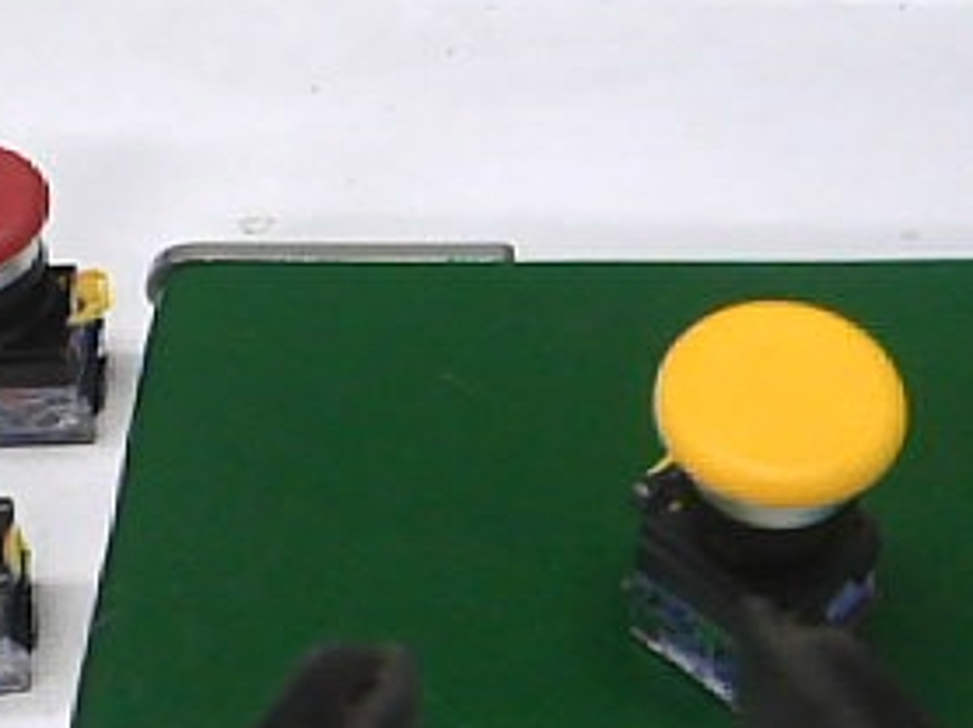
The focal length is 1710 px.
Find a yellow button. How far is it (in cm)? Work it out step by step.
Position in the image: (778, 397)
Opposite edges: (656, 404), (904, 404)
Size in the image = 904 − 656 = 248 px
Real size ≈ 3.9 cm
Depth = focal length × real size / size in the image = 1710 × 3.9 / 248 = 26.9 cm
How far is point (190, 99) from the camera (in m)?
0.501
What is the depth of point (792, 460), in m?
0.262
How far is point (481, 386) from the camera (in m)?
0.353
